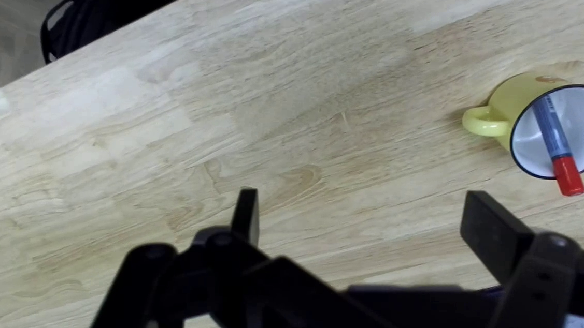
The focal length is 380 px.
**Question:** From where this photo was taken, how far away is the yellow mug @ <509, 97>? Measure in mm. No need to be exact.
**Answer:** Around 392 millimeters.

**Question:** Which would the camera see as farther away: the red marker @ <557, 144> or pixel <183, 202>?
**Answer:** Pixel <183, 202>.

**Question:** Pixel <313, 86> and pixel <15, 241>: which of them is farther from the lens?
**Answer:** Pixel <15, 241>.

**Question:** How far away does pixel <73, 86> sit from the point where this was shot? Measure in mm. No need to be exact.
**Answer:** Around 481 millimeters.

**Question:** Given pixel <366, 184> and pixel <26, 2>, return the one farther from the camera.
**Answer:** Pixel <26, 2>.

